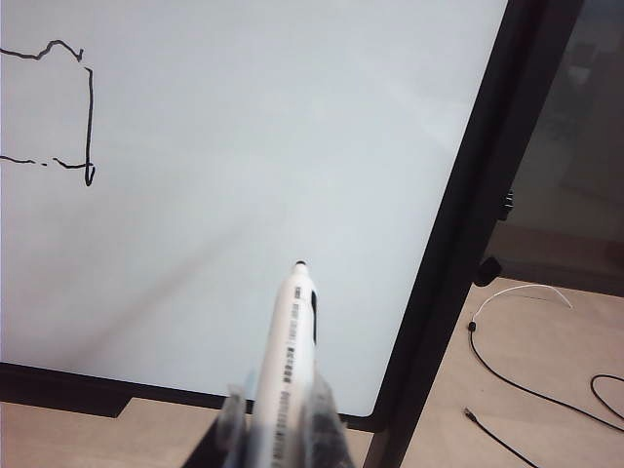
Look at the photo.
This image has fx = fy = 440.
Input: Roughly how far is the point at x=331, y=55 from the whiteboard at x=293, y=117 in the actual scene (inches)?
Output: roughly 1.7 inches
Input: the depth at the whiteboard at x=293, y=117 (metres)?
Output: roughly 0.286 metres
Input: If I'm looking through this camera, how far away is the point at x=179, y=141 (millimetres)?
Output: roughly 295 millimetres
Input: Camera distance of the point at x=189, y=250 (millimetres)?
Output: roughly 330 millimetres
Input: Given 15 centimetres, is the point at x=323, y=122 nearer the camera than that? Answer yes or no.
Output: no
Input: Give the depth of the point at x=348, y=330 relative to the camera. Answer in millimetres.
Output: roughly 358 millimetres
